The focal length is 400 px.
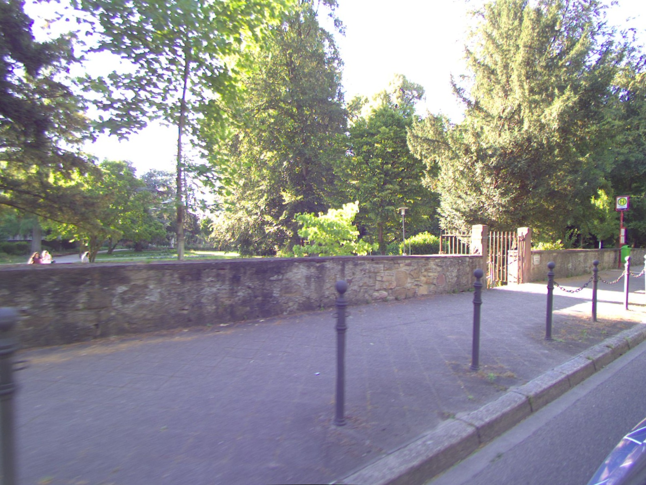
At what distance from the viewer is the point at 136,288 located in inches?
200

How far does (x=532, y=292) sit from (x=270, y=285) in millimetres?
6944

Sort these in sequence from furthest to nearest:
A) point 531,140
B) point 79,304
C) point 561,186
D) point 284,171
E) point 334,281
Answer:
point 284,171 → point 561,186 → point 531,140 → point 334,281 → point 79,304

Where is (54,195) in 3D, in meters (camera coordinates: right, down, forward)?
(-9.03, -1.53, 13.29)

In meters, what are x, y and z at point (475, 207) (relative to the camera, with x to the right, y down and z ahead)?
(5.24, -1.14, 13.91)

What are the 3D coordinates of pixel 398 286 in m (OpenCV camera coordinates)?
(1.55, 0.88, 8.31)

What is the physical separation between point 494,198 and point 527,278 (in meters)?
3.04

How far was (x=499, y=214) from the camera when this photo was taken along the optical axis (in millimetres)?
14039

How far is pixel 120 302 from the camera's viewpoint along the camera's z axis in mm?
4931

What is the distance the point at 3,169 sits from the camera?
1524 cm

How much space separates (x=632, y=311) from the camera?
7884 mm

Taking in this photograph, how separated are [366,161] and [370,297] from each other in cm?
2062

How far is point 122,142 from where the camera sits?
7.11 metres

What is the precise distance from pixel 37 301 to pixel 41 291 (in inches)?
4.2

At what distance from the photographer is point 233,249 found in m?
28.4

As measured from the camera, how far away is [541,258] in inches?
494

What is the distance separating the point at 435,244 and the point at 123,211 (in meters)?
25.5

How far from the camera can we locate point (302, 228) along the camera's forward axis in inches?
405

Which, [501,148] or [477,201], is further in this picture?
[477,201]

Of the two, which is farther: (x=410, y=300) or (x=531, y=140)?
(x=531, y=140)

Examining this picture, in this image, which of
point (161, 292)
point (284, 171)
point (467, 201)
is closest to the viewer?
point (161, 292)

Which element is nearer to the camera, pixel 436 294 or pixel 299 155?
pixel 436 294

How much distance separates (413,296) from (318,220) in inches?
112
